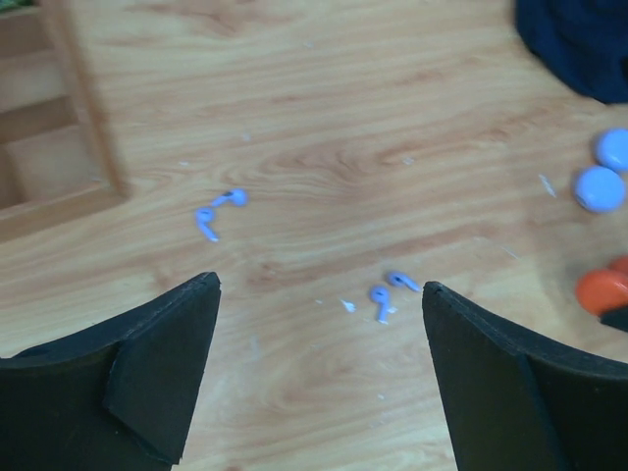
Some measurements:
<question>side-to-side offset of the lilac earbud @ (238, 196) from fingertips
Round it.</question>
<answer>8 centimetres left</answer>
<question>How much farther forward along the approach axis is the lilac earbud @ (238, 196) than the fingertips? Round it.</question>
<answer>about 18 centimetres</answer>
